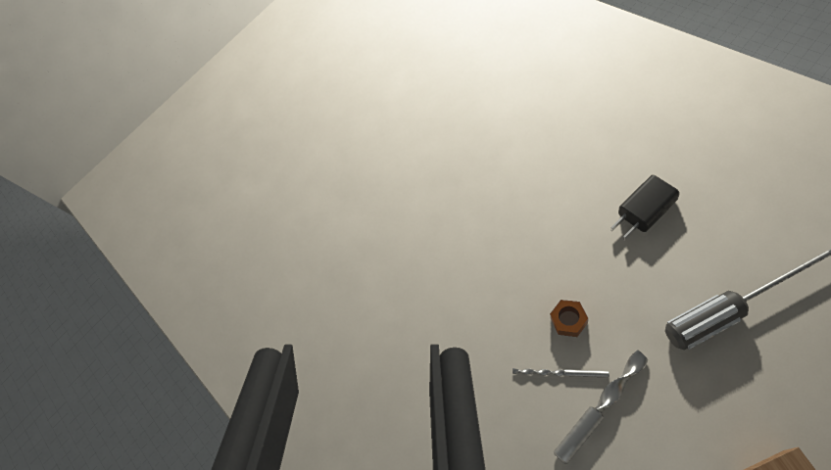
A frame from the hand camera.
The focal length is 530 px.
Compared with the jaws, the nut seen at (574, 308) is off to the right.
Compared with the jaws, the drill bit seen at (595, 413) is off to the right.
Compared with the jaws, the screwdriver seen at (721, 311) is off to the right.
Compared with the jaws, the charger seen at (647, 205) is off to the right.
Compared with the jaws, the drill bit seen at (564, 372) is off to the right.
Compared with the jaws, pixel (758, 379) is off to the right.
